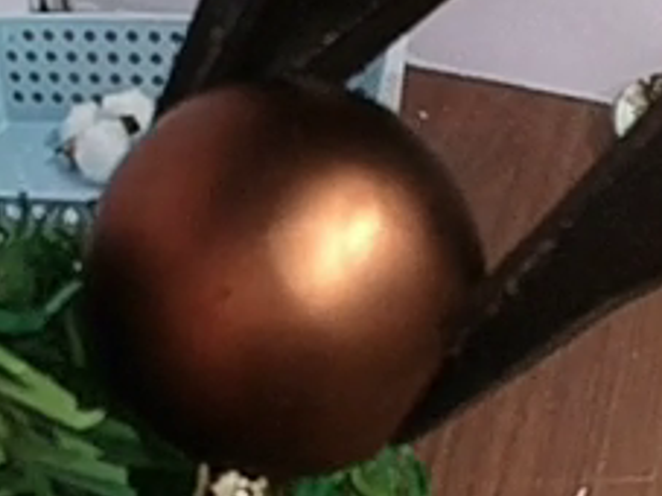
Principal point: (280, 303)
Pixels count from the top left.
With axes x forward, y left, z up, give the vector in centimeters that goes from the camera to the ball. (9.7, 0.0, 0.5)
